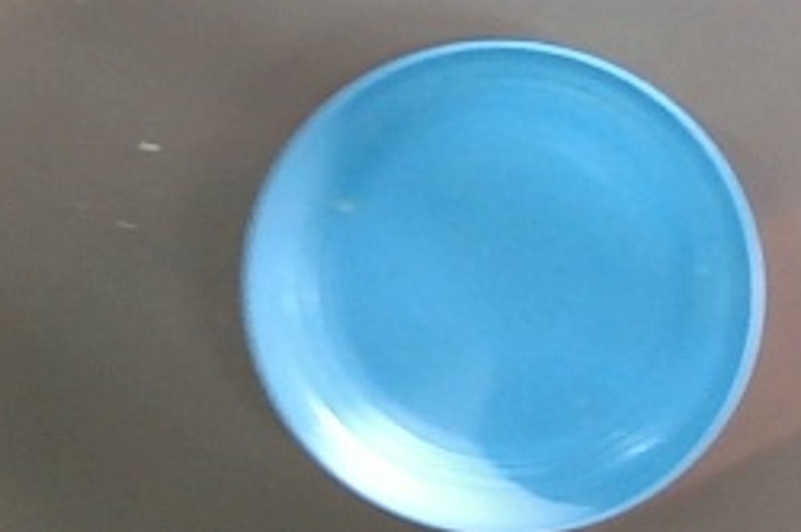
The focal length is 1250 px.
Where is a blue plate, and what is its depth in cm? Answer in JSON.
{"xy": [504, 264], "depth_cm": 49.9}
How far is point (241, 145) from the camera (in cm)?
49.2
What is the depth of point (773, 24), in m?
0.489
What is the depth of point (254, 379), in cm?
51.0
